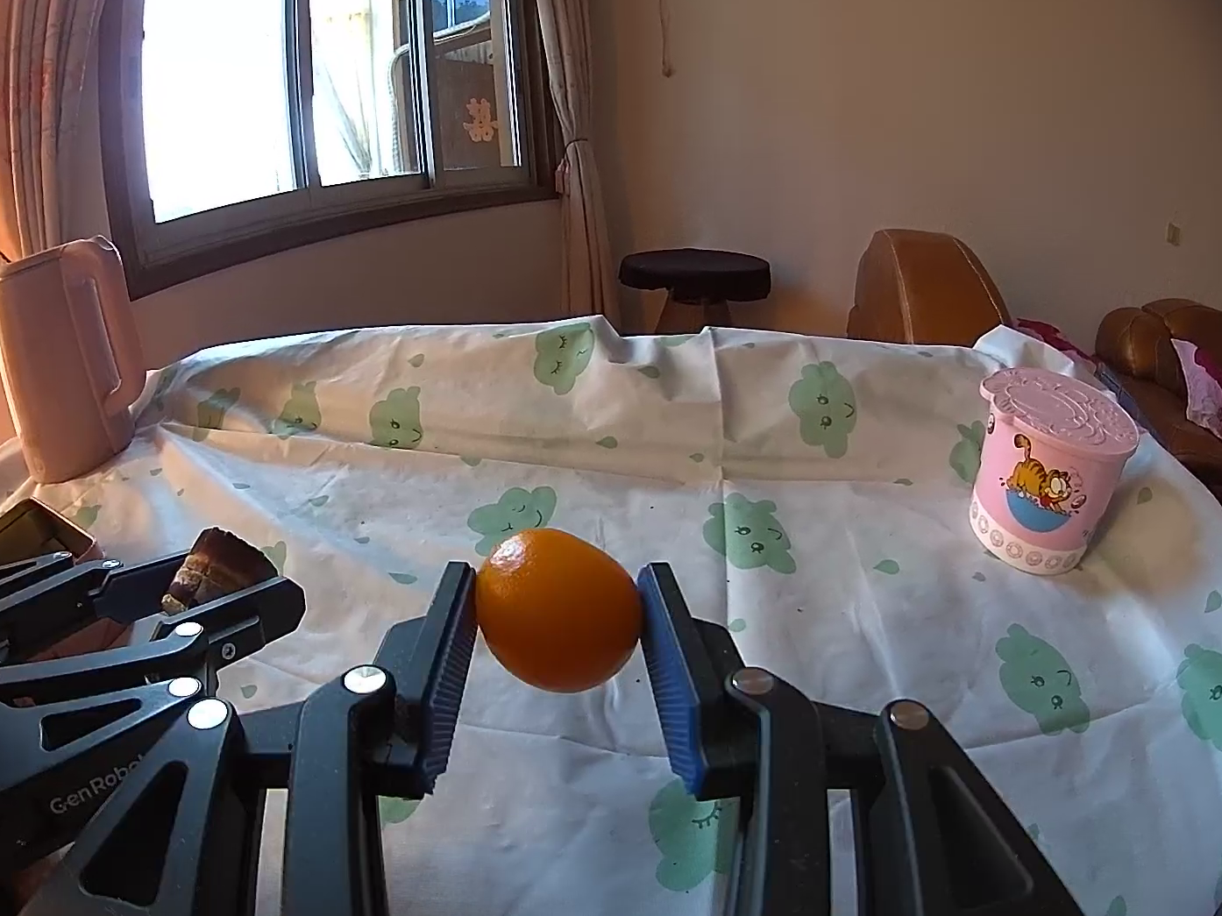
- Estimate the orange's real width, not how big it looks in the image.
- I'd estimate 3.7cm.
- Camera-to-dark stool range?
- It's roughly 181.5cm from the lens.
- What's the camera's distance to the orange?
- I'd estimate 10.4cm.
